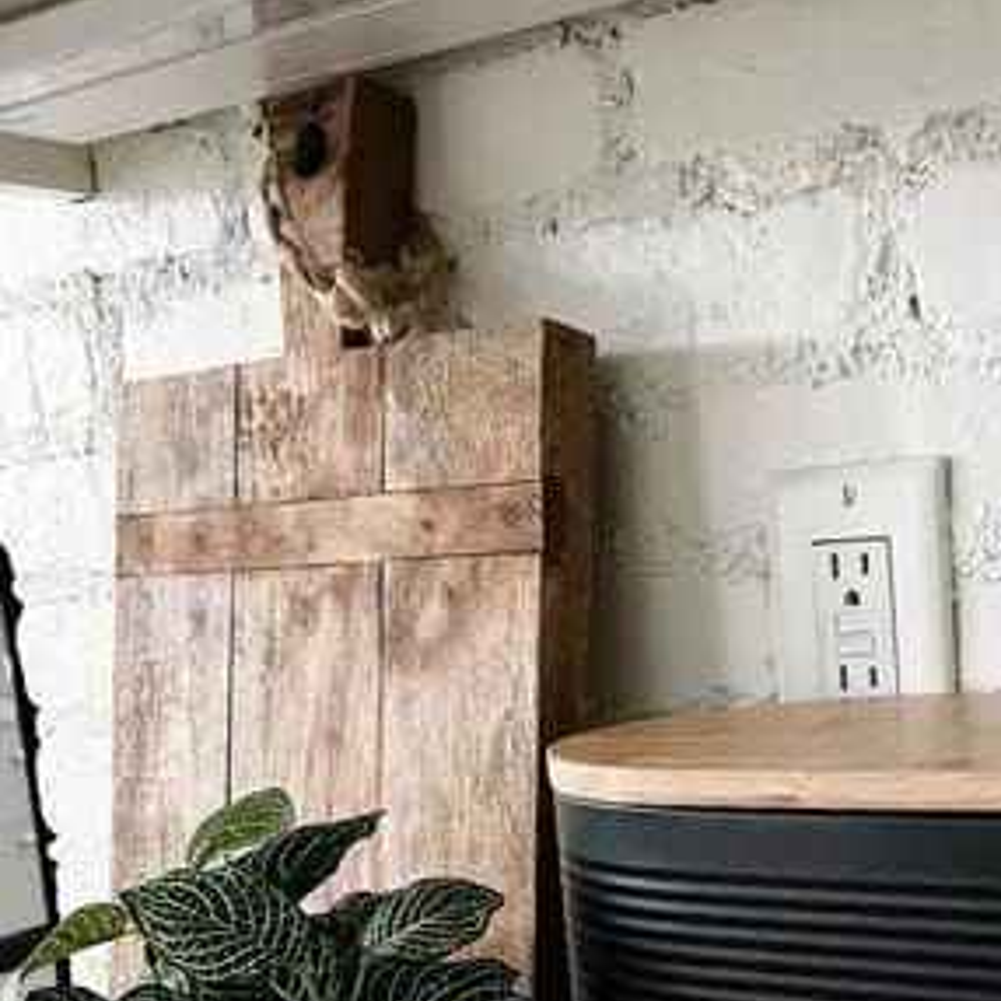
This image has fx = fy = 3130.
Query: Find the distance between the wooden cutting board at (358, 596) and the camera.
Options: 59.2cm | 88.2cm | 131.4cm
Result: 131.4cm
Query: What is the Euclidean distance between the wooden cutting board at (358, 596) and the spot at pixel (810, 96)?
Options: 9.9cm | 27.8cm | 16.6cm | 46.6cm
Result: 27.8cm
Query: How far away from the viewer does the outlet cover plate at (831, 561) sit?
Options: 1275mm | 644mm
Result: 1275mm
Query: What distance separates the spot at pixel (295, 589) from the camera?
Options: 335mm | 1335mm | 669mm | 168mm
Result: 1335mm
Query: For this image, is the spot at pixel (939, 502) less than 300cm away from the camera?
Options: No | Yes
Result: Yes
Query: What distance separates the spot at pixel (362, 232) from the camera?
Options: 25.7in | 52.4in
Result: 52.4in
